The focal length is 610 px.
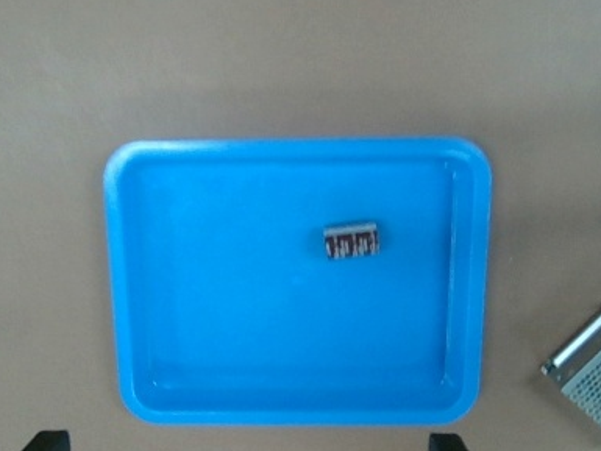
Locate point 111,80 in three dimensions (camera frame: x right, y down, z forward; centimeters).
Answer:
(-16.6, -12.8, 53.0)

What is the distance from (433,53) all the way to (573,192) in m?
0.18

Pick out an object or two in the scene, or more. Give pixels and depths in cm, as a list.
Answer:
- capacitor [353,241]: 53.6 cm
- blue tray [160,328]: 57.1 cm

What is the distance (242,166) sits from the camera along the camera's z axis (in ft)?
1.78

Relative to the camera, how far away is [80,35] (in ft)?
1.72

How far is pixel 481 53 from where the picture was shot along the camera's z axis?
0.53 meters

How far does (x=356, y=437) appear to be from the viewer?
1.956 feet

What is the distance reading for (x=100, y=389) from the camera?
58.4 centimetres

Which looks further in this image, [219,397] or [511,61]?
[219,397]

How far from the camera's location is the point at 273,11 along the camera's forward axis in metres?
0.52

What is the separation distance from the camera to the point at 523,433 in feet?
1.96

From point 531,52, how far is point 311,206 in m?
0.23

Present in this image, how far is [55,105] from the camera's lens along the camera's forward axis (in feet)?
1.75

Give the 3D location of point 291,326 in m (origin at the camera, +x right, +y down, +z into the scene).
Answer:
(-0.009, 0.096, 0.572)

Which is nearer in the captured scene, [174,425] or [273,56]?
[273,56]

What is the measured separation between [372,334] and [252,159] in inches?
7.88

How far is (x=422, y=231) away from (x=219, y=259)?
18.8 cm
